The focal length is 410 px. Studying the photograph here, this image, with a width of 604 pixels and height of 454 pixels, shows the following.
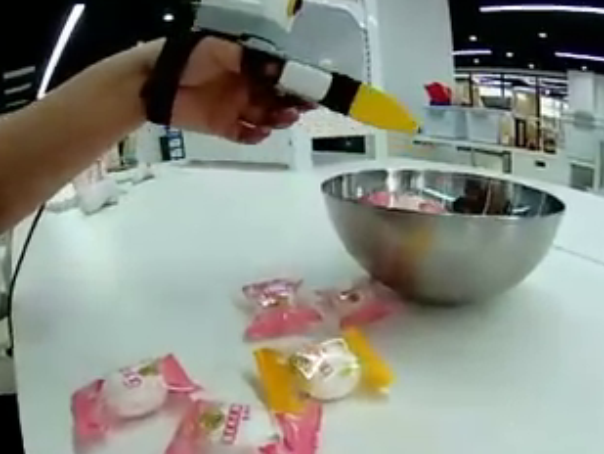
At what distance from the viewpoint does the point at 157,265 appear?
0.44 meters

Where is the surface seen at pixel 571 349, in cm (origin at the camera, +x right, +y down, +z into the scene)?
(19.7, 7.4, 24.2)

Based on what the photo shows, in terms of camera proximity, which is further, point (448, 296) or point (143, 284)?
point (143, 284)

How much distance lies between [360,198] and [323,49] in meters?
1.12

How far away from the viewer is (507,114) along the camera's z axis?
2334 millimetres

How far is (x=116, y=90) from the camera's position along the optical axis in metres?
0.29

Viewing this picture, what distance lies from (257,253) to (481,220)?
0.914ft

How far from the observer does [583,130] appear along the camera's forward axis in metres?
1.86

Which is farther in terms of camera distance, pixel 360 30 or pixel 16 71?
pixel 16 71

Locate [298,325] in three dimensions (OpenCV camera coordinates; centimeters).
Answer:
(-0.2, 6.8, 27.9)

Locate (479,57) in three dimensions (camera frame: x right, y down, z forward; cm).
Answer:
(304.0, -303.0, 624.1)

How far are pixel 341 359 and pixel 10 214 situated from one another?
297 mm

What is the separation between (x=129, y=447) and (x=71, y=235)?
0.57 m

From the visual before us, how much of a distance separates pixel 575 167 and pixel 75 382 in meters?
2.51

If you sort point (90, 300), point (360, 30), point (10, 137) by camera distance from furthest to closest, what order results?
point (360, 30) → point (90, 300) → point (10, 137)

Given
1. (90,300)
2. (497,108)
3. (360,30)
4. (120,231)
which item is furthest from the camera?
(497,108)

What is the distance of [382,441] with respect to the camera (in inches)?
6.96

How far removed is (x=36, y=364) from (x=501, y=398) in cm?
31.6

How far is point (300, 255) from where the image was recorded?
44.4 centimetres

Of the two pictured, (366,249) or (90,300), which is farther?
(90,300)

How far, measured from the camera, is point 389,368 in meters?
0.23

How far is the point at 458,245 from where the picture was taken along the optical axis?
242 mm

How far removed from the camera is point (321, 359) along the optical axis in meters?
0.21
